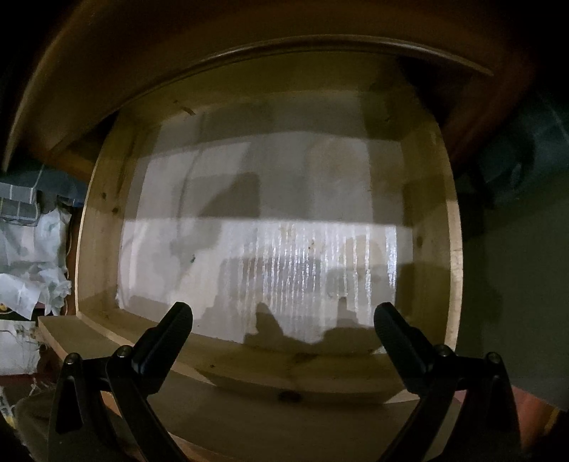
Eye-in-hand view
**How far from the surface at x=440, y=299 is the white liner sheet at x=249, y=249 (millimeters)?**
roughly 164 mm

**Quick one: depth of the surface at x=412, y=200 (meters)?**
roughly 0.172 m

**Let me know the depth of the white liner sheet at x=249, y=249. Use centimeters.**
roughly 20.4 cm

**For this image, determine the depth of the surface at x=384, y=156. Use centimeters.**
roughly 19.1 cm

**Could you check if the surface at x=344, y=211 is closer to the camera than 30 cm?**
yes

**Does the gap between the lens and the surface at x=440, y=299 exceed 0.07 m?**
yes

